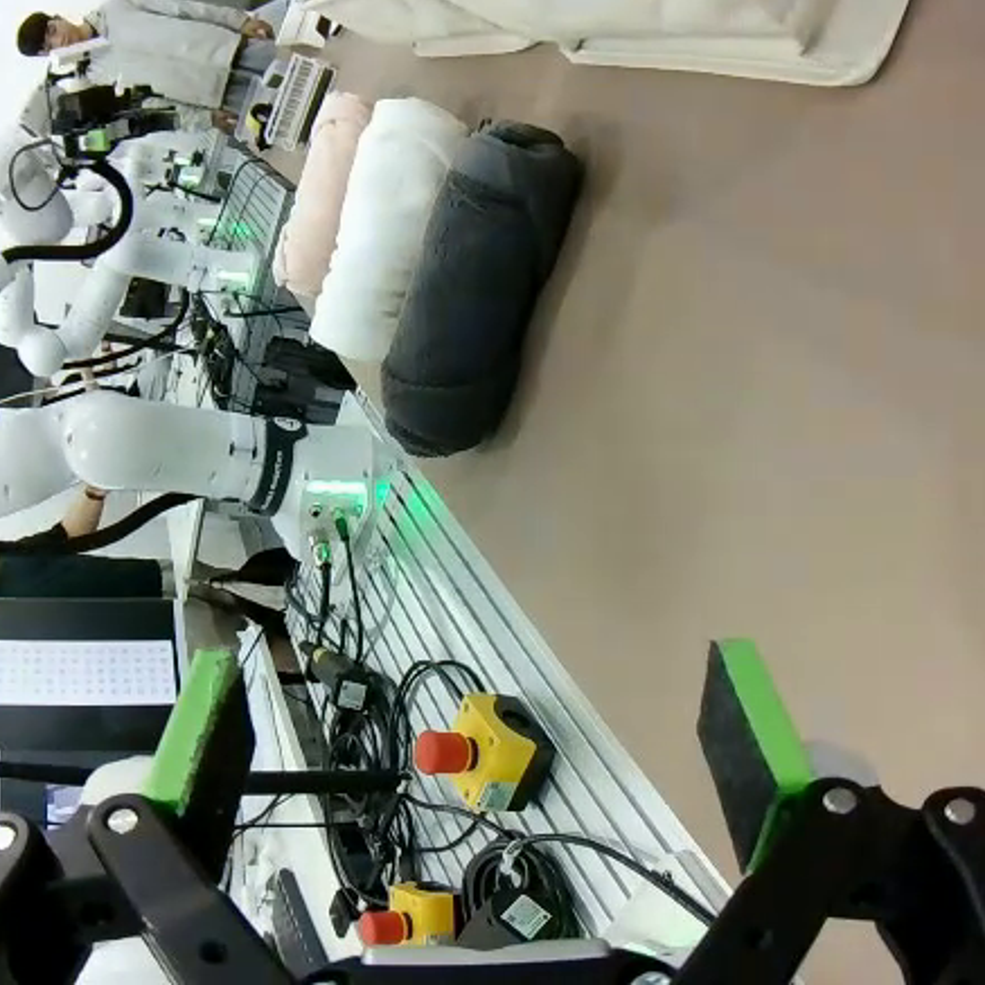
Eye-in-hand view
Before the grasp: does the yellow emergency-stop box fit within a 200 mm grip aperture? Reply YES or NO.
YES
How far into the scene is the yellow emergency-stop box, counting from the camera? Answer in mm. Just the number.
648
